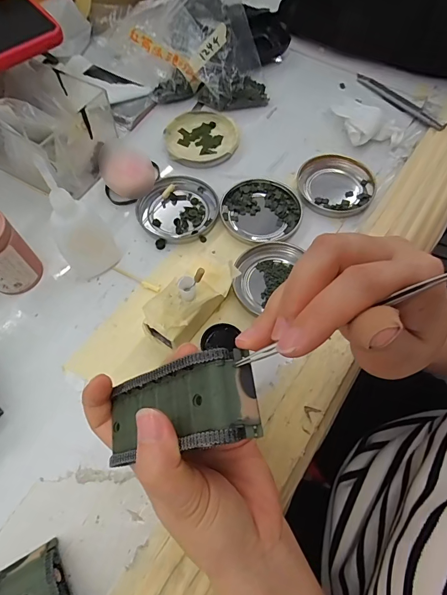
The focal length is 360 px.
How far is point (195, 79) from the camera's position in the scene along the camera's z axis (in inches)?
17.25

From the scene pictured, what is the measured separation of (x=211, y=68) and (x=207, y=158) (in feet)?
0.360

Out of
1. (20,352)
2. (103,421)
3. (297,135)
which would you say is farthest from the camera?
(297,135)

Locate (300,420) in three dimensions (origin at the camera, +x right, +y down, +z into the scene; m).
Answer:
(0.060, 0.097, 0.274)

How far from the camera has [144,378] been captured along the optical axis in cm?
19.2

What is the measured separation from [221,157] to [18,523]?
0.375 m

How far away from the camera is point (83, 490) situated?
0.251 metres

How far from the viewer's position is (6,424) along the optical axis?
275 millimetres

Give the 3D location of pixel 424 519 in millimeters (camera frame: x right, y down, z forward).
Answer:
(121, 134, 204)

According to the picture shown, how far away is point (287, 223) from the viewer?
36.7 centimetres

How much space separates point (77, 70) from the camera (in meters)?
0.477

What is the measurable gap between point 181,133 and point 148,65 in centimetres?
11.6

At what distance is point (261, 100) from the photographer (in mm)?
449

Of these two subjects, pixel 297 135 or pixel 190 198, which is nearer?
pixel 190 198

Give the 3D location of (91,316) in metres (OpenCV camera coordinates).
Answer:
(-0.115, 0.019, 0.322)

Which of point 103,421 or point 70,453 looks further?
point 70,453

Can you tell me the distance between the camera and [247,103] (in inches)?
17.54

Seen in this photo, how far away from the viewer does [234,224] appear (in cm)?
36.7

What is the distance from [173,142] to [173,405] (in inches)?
13.07

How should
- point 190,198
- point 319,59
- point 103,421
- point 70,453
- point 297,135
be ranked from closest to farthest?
point 103,421, point 70,453, point 190,198, point 297,135, point 319,59

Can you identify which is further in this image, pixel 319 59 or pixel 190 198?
pixel 319 59

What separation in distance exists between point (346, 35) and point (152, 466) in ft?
2.014

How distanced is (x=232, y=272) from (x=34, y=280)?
7.03 inches
